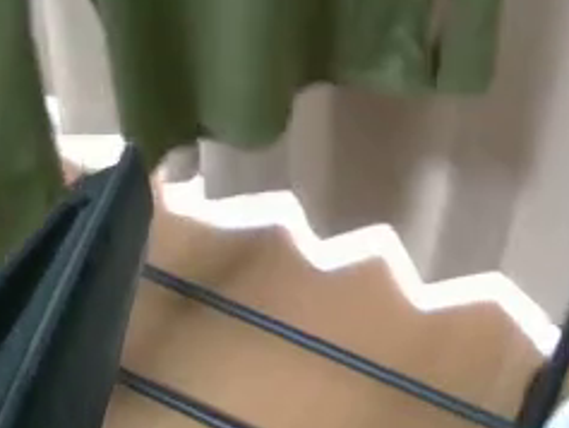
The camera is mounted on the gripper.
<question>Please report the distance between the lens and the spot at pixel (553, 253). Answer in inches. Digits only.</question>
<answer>40.9</answer>
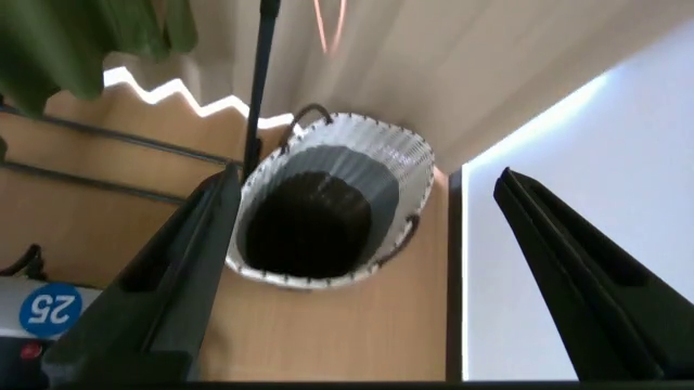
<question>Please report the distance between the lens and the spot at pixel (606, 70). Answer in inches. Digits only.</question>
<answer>31.5</answer>
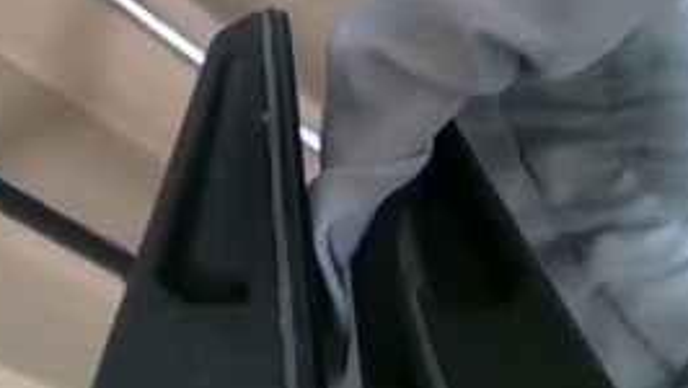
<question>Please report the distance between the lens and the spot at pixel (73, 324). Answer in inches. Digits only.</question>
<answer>37.8</answer>
